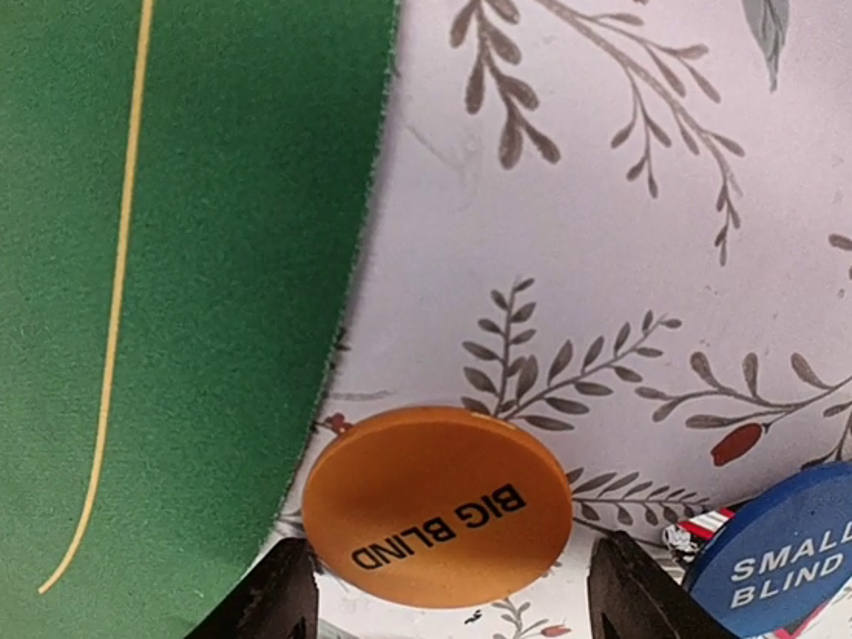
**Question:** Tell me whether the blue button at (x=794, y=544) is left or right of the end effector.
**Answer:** right

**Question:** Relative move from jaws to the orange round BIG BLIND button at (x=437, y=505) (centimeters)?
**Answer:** left 0.3; up 1.9; back 0.1

